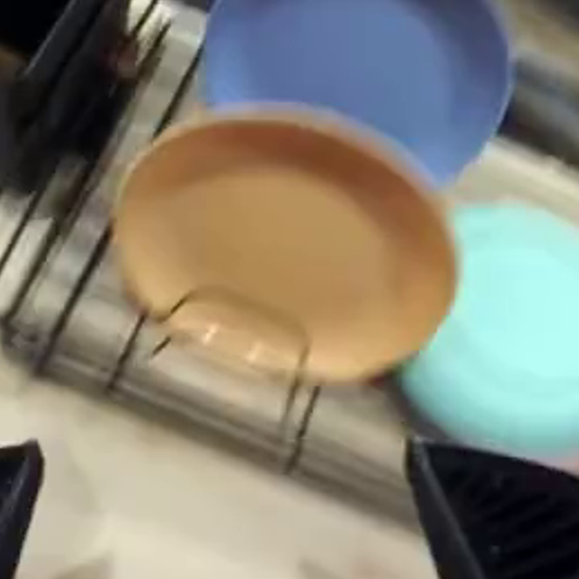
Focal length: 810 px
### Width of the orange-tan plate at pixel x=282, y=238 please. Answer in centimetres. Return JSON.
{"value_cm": 17.6}

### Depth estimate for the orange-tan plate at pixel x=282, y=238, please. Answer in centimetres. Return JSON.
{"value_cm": 43.4}

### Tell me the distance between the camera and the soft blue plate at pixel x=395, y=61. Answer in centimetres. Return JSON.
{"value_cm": 46.6}

